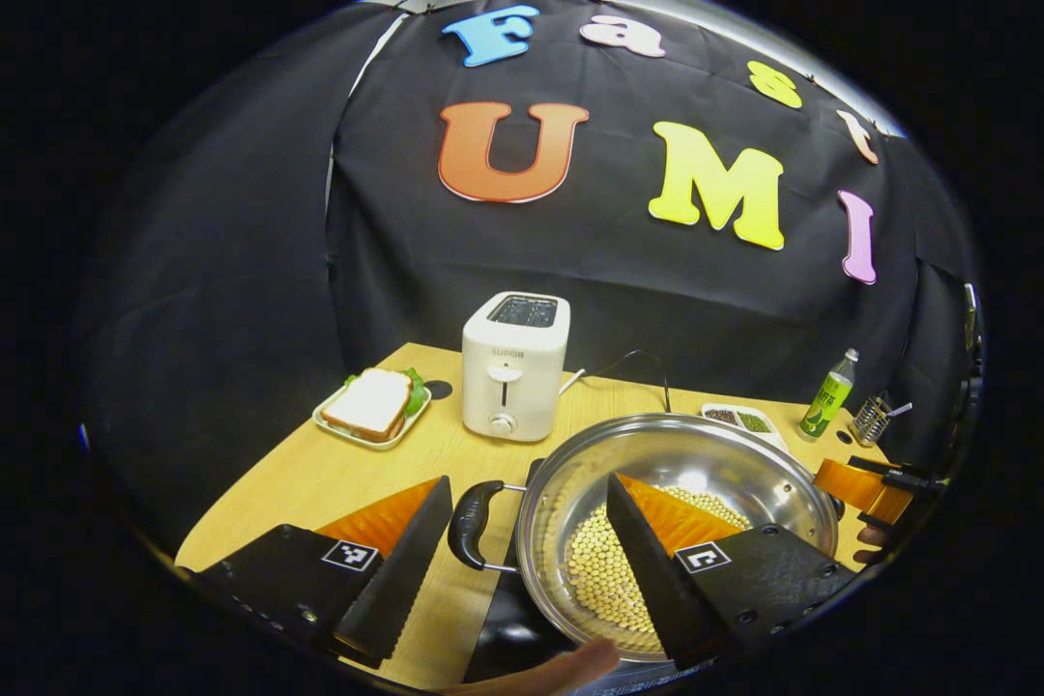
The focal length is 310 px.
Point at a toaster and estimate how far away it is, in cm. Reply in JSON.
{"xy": [517, 327], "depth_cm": 34.4}
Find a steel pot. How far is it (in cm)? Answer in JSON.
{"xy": [684, 450], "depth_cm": 26.5}
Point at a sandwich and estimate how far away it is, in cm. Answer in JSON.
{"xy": [367, 409], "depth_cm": 31.7}
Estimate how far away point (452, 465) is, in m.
0.313
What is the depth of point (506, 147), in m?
0.489
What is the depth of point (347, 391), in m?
0.335
